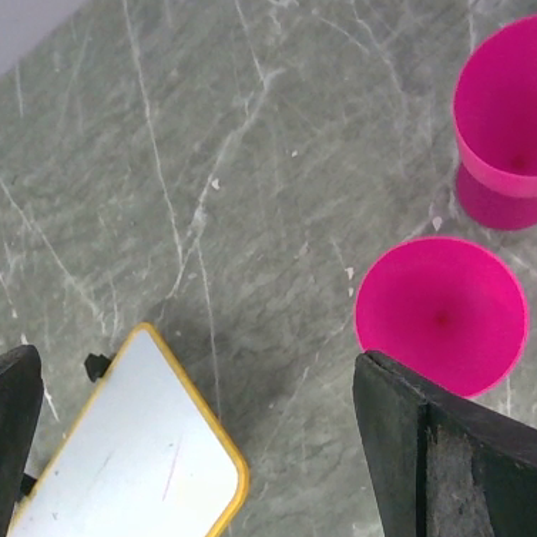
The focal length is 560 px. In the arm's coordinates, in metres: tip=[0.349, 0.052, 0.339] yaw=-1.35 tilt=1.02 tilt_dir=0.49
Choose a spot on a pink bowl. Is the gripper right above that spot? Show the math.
Pink bowl: at (440, 304)
Where the gripper would land: (379, 343)
Offset right in the image ≈ 0.049 m
Offset up in the image ≈ 0.027 m
Image right, in the arm's axes = (cos(yaw), sin(yaw)) = (cos(-1.35), sin(-1.35)) = (0.219, -0.976)
Image up, in the arm's axes = (-sin(yaw), cos(yaw)) = (0.976, 0.219)
Move = offset right × image right + offset up × image up = 0.049 × (0.219, -0.976) + 0.027 × (0.976, 0.219) = (0.037, -0.042) m
New position = tip + move = (0.349, 0.052) + (0.037, -0.042) = (0.386, 0.010) m
Length of the move = √(0.037² + (-0.042)²) = 0.056 m
Lined up (within 0.02 m)? 0.056 ≥ 0.02, so no
